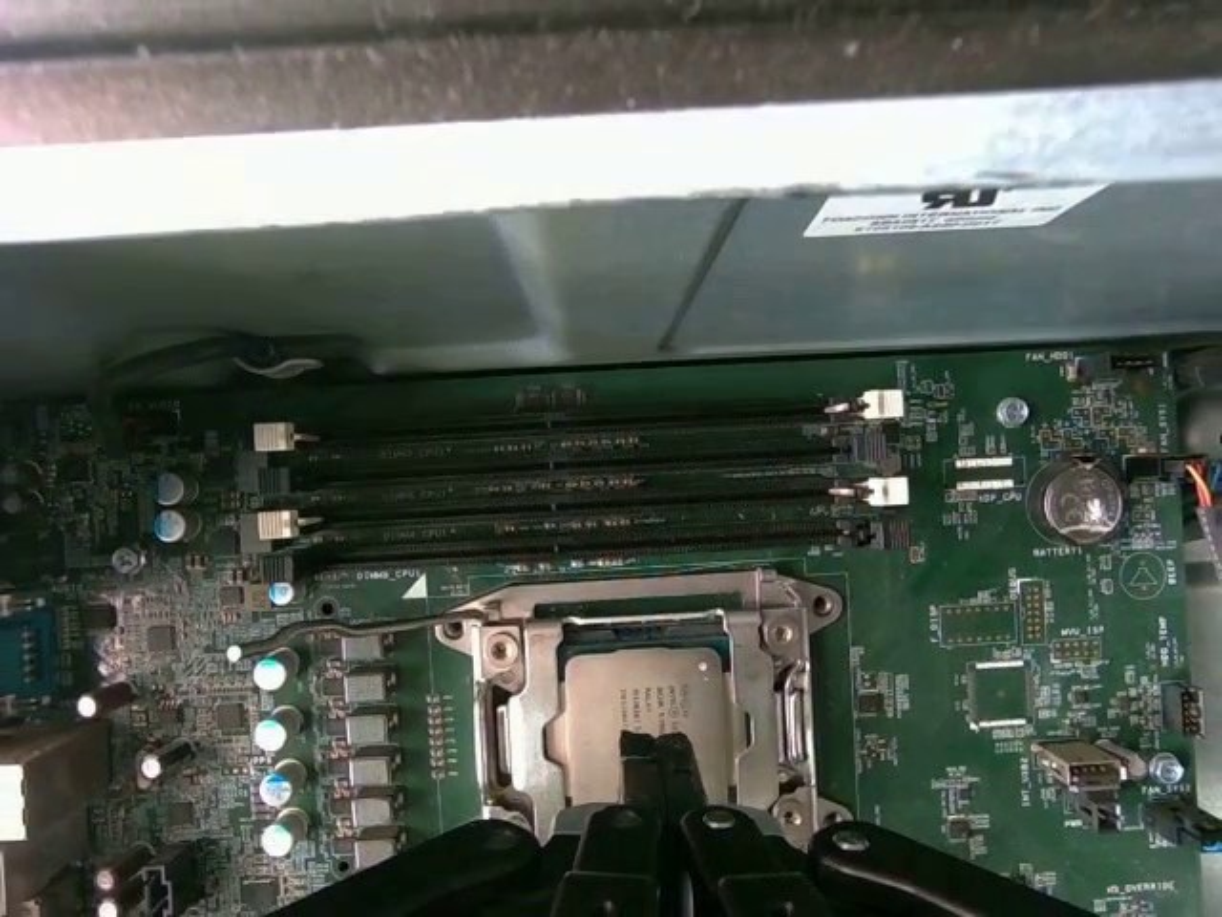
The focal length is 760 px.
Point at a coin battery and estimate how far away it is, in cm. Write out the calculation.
Pixel: (1070, 501)
Endpoints: (1026, 499), (1125, 499)
Apparent span = 1125 - 1026 = 99 px
Actual span ~ 2.4 cm
Distance = focal length * actual span / apparent span = 760 * 2.4 / 99 = 18.4 cm
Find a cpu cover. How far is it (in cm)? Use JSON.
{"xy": [510, 723], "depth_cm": 18.5}
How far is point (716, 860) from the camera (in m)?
0.10
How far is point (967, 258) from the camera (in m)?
0.11
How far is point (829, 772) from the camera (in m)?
0.19
